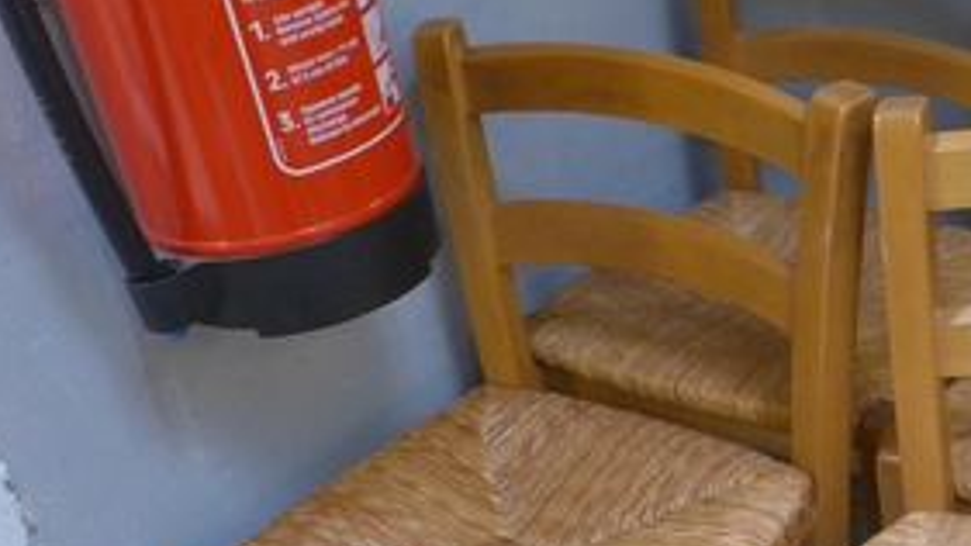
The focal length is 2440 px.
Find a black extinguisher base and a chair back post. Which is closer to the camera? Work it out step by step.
Black extinguisher base: at (298, 278), depth ≈ 158.2 cm
Chair back post: at (827, 316), depth ≈ 174.2 cm
Compare the depths: 158.2 < 174.2
Closer: black extinguisher base
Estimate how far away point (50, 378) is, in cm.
164.7
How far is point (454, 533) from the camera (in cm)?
180.5
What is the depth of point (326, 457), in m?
1.90
